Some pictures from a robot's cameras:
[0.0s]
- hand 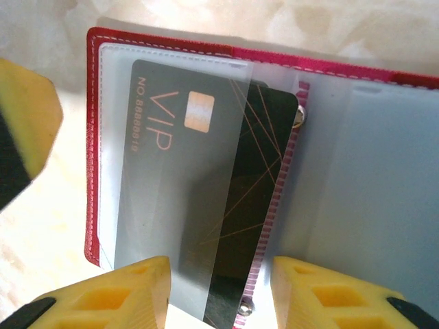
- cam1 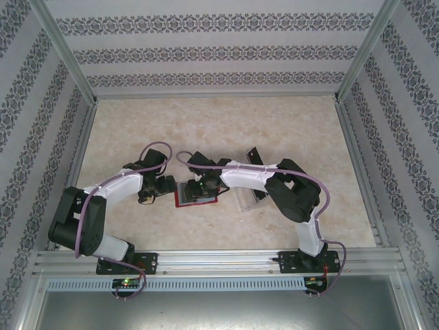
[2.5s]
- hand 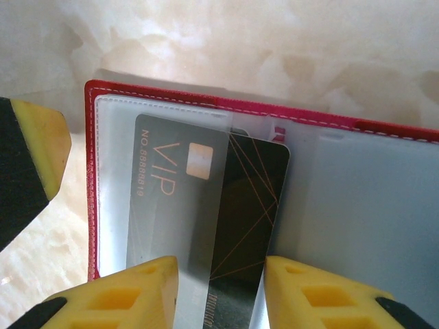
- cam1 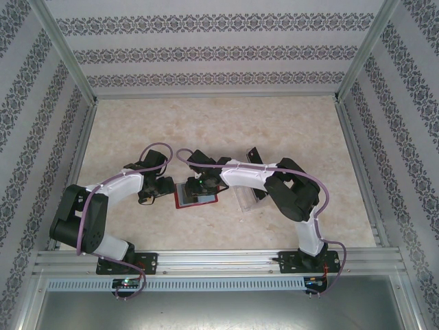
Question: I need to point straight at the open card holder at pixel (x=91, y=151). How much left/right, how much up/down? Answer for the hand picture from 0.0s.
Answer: left: 2.2 inches; up: 1.1 inches

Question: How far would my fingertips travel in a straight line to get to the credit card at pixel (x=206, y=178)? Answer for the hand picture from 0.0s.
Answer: approx. 1.3 inches

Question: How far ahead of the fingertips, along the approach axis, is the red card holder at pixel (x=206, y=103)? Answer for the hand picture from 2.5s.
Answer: approx. 1.0 inches

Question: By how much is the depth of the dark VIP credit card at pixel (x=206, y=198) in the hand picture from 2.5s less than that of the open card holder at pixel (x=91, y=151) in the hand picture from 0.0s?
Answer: 0.8 inches

